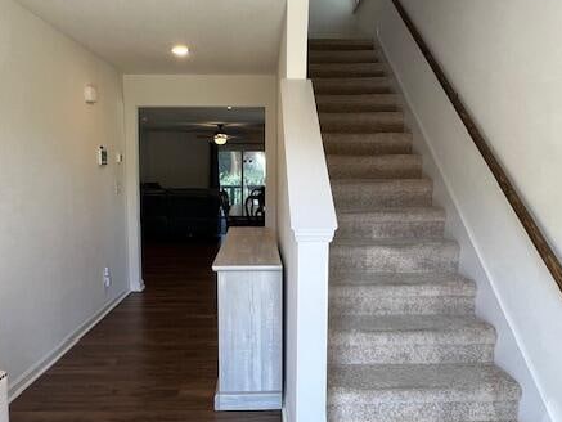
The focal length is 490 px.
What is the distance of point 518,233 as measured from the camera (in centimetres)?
224

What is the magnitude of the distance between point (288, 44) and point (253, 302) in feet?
4.70

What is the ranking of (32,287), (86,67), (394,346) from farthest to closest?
1. (86,67)
2. (32,287)
3. (394,346)

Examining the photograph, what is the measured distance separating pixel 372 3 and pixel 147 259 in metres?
4.51

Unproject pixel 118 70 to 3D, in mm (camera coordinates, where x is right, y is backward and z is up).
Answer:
(-1567, -4697, 1361)

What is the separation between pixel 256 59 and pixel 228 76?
30.8 inches

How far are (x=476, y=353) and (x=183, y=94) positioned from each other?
372cm

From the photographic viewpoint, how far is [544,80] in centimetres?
206

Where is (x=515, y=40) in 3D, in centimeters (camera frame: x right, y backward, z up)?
(110, -230, 80)

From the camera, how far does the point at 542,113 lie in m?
2.07

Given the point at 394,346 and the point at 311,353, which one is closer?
the point at 311,353

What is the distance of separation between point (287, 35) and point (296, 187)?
108 centimetres

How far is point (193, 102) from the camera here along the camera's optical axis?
196 inches

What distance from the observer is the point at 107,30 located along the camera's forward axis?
130 inches

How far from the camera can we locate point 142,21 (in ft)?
10.1

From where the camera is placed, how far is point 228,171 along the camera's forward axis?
1338cm

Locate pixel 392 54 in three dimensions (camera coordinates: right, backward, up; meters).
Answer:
(1.00, -4.36, 1.40)

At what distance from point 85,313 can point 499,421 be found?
10.1 feet

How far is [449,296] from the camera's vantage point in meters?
2.72

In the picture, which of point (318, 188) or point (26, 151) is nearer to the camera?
point (318, 188)

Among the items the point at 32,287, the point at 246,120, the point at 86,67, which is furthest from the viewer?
the point at 246,120

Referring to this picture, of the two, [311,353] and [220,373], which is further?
[220,373]

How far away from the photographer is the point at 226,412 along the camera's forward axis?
2.66 m
